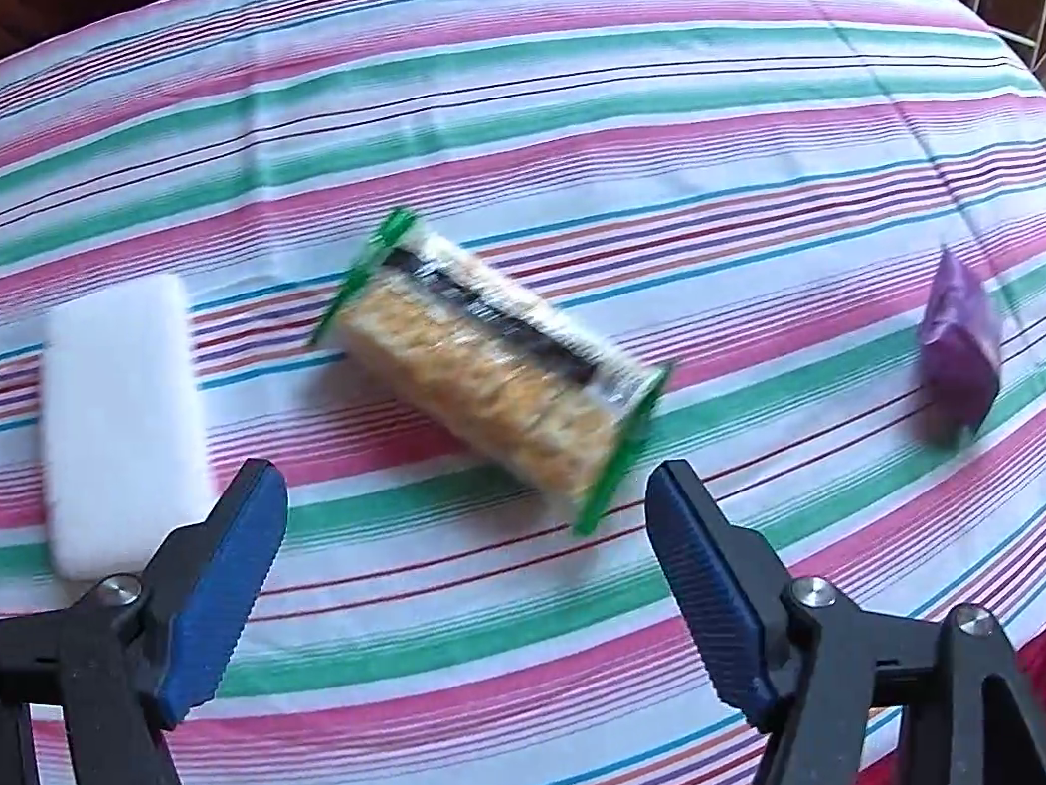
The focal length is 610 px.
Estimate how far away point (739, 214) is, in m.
0.23
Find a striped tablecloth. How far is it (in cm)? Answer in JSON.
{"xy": [577, 84], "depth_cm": 26.0}
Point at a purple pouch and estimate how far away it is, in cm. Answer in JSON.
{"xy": [957, 353], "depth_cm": 17.2}
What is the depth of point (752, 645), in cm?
6.5
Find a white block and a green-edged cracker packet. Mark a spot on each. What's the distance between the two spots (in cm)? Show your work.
White block: pixel (120, 402), depth ≈ 17.3 cm
Green-edged cracker packet: pixel (494, 371), depth ≈ 17.8 cm
Offset across the image ≈ 12.0 cm
Depth offset = 17.8 - 17.3 = 0.5 cm
Total distance = √(offset across the image² + depth offset²) = √(12.0² + 0.5²) = 12.0 cm
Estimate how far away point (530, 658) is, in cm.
15.5
